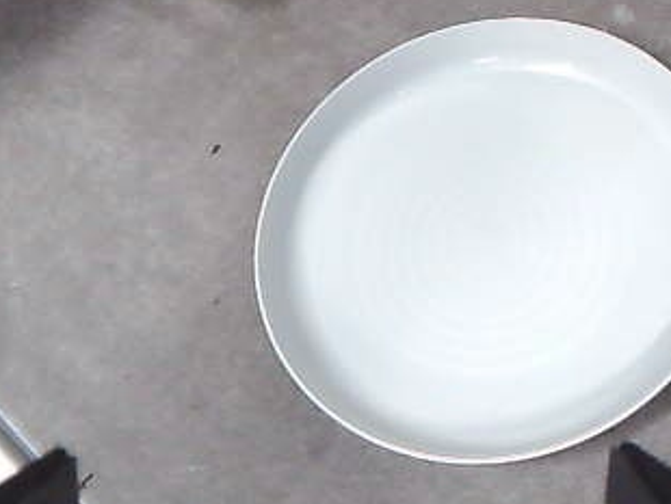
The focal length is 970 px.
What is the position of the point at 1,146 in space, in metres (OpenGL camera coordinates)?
(-0.170, 0.054, -0.499)

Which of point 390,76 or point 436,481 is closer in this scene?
point 436,481

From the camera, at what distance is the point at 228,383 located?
0.402m

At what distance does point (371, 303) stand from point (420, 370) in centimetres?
3.5

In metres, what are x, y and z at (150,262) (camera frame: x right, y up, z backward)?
(-0.083, -0.005, -0.439)

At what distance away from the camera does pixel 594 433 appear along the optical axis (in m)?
0.329

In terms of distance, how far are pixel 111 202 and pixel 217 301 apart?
0.082 metres

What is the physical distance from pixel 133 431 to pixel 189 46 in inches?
7.55

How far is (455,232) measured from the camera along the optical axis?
1.277ft

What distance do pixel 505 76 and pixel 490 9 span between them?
40 mm

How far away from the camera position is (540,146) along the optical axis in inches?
15.36

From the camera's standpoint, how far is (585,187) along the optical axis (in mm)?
377

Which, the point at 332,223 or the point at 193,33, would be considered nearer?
the point at 332,223

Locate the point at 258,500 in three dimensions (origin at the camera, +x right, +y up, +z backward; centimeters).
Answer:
(-3.0, -9.6, -37.8)

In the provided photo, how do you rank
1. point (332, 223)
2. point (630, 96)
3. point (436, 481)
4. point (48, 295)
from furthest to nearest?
point (48, 295), point (332, 223), point (630, 96), point (436, 481)

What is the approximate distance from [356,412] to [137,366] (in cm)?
10.8

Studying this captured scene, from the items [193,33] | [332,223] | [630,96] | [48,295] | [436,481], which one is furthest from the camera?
[193,33]

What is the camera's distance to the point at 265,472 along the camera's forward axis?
15.03 inches

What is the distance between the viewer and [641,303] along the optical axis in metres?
0.353

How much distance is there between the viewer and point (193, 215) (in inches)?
17.36

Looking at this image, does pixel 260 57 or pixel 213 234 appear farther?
pixel 260 57

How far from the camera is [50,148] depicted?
48.7 centimetres

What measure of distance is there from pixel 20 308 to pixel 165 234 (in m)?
0.078
